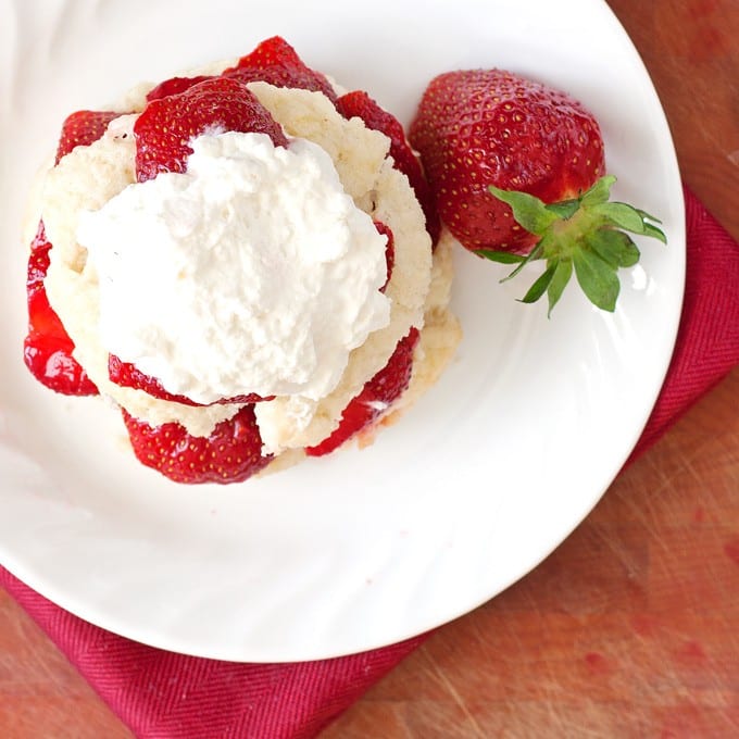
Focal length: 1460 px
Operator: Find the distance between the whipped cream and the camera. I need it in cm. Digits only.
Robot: 26.1
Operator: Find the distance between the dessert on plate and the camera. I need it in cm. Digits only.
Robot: 26.1
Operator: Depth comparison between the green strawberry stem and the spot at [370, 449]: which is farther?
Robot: spot at [370, 449]
